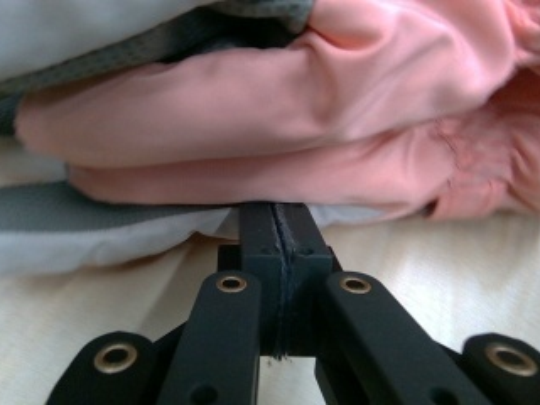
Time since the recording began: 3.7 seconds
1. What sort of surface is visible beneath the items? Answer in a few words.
A pale, wood-like surface
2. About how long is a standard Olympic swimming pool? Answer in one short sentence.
An Olympic swimming pool is 50 metres long.
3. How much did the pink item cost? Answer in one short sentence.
I can't tell its price from the photo.
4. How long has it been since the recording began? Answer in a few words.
3.7 seconds
5. How do the spot at (286, 127) and pixel (76, 71) compare, which is closer to the camera?
pixel (76, 71)
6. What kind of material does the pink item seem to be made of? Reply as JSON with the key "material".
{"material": "fabric"}
